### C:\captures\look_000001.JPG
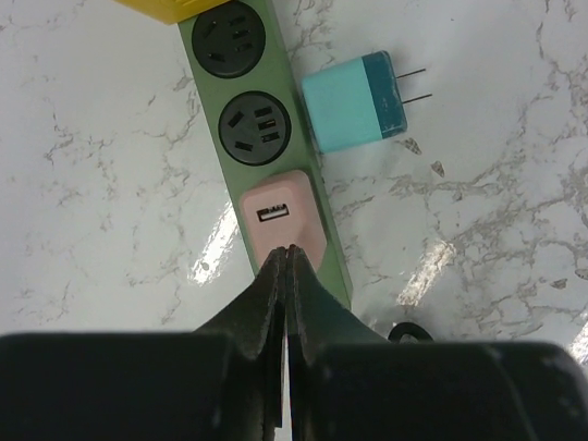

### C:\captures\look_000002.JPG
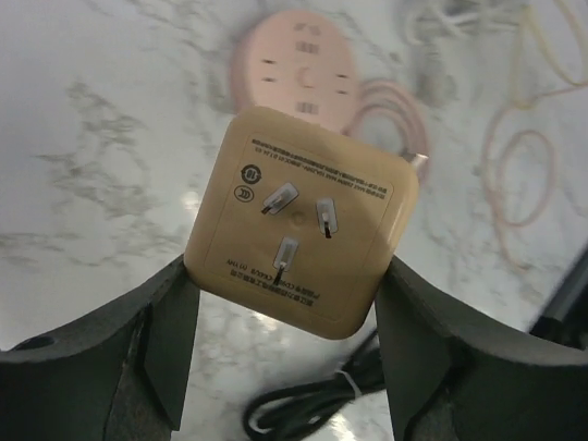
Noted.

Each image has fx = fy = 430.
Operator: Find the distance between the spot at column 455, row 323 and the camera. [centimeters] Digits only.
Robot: 8
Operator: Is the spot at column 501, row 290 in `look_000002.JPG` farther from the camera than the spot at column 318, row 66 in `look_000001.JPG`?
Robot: Yes
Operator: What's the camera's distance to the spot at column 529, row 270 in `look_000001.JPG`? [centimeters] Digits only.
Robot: 23
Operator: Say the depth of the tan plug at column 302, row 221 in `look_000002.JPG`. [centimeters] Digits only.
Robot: 12
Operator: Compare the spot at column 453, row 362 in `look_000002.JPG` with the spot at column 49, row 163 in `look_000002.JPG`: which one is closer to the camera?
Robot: spot at column 453, row 362 in `look_000002.JPG`
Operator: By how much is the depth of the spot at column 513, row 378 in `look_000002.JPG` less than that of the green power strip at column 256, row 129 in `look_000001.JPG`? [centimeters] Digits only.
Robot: 16
